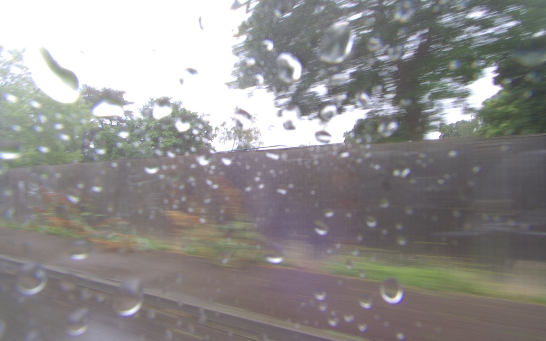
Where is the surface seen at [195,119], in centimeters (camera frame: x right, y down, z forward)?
(-1526, -956, 6227)

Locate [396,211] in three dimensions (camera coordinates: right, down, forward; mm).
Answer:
(1911, 621, 5026)

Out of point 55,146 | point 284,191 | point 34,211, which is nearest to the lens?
point 284,191

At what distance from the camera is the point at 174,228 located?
7.29 metres

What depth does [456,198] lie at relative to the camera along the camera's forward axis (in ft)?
15.1

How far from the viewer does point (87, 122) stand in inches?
666

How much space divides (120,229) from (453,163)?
300 inches

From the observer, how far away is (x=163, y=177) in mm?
7532

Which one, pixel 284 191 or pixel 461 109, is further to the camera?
pixel 461 109

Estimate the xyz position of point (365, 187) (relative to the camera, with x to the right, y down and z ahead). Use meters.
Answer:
(1.49, 0.26, 5.26)

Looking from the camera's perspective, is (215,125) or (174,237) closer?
(174,237)

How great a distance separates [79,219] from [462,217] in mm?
8734

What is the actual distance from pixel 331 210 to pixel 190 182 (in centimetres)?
329

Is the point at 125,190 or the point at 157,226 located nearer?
the point at 157,226

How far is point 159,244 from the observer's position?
271 inches

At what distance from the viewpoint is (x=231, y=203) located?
6.02m

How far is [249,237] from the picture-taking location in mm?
5835

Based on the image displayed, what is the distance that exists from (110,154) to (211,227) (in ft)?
181

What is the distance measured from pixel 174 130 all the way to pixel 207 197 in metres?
60.7

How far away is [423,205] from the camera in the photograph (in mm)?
4793

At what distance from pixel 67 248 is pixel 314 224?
5.53m

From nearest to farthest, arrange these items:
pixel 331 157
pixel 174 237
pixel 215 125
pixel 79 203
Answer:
1. pixel 331 157
2. pixel 174 237
3. pixel 79 203
4. pixel 215 125

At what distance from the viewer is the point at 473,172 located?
4.43 metres
